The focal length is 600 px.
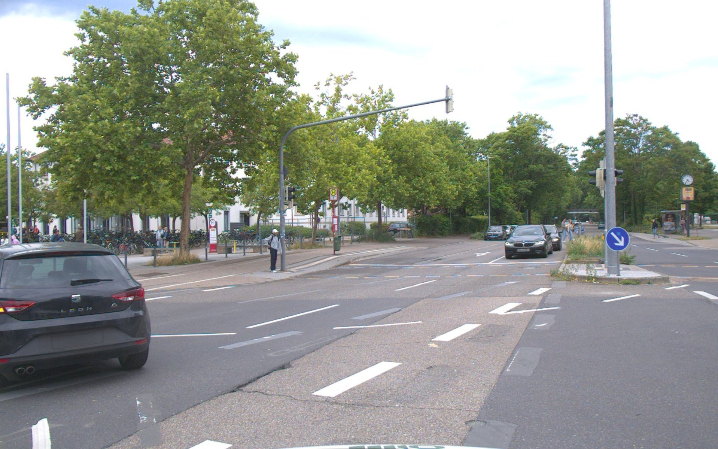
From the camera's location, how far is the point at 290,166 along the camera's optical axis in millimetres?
29806

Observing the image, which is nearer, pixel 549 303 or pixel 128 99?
pixel 549 303

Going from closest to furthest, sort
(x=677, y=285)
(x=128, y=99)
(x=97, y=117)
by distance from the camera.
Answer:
(x=677, y=285), (x=128, y=99), (x=97, y=117)

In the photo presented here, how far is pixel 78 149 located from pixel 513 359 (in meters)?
18.3

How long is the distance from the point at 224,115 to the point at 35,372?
20749 mm

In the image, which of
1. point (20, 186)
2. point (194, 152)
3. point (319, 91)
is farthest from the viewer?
point (20, 186)

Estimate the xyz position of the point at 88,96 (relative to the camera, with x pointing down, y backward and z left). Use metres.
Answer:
(-4.56, -22.76, 10.15)

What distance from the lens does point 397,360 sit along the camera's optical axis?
7.17 meters

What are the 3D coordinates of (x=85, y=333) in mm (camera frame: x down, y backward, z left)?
(999, -5848, 2629)

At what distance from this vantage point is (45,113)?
2212cm

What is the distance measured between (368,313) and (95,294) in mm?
6133

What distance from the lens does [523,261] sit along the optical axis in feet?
84.4

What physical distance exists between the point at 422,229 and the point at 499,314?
53299 mm

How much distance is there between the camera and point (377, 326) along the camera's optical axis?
31.9ft

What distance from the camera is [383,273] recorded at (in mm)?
22534

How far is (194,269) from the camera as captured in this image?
24.3 m

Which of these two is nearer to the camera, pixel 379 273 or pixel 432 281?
pixel 432 281

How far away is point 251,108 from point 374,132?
27.9 m

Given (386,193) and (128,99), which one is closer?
(128,99)

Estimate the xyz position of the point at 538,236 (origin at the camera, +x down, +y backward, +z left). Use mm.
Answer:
(535, -27767, -8248)

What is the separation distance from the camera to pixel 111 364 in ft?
19.4

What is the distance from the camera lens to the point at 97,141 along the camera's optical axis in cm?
2090

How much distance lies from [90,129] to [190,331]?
1401cm
